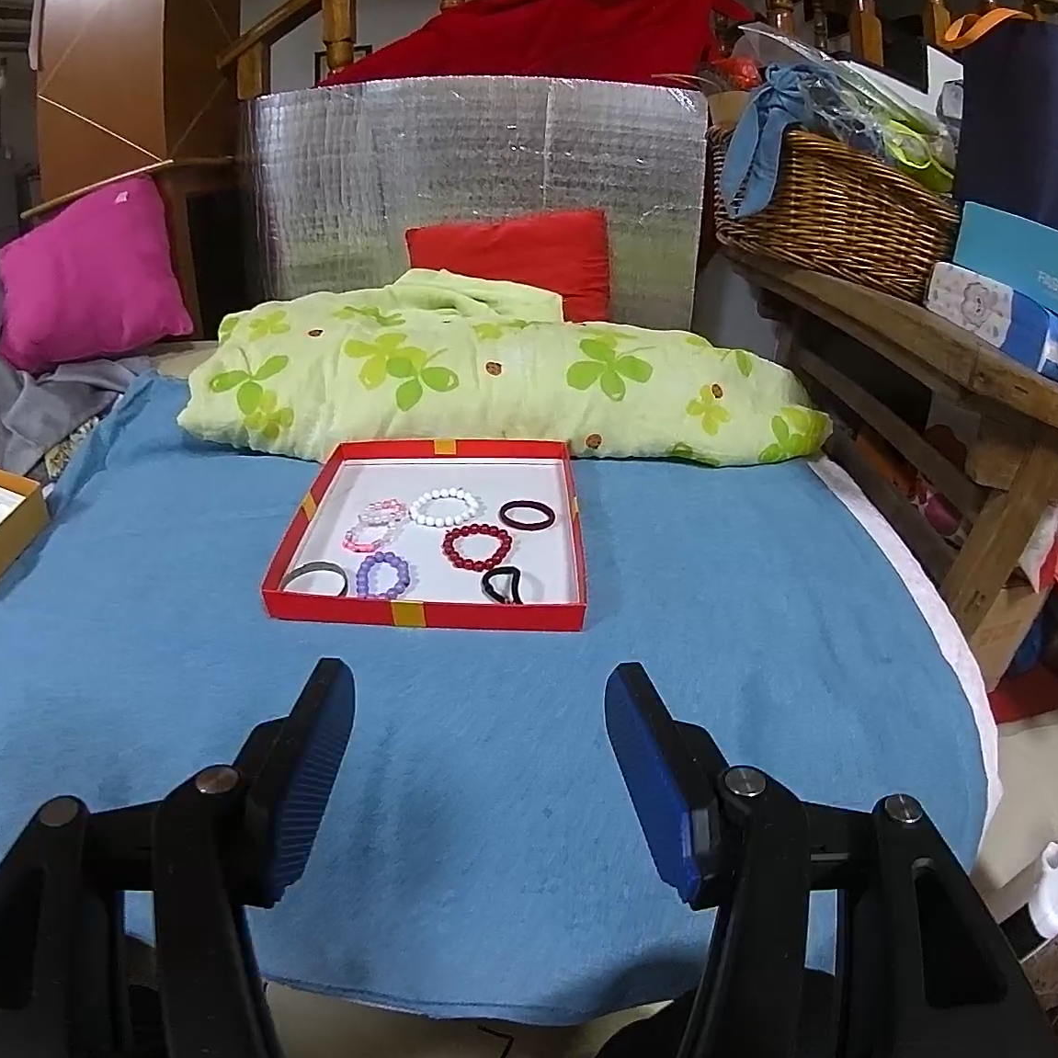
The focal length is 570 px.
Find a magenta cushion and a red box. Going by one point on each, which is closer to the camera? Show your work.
Magenta cushion: pixel (89, 282), depth ≈ 77.6 cm
Red box: pixel (549, 460), depth ≈ 65.5 cm
Depths: 65.5 < 77.6
Closer: red box
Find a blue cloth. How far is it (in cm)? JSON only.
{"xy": [477, 871], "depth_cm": 29.2}
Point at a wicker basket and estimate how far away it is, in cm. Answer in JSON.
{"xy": [845, 216], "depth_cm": 61.0}
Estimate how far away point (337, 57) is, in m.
0.919
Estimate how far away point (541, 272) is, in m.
1.055
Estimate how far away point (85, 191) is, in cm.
82.1
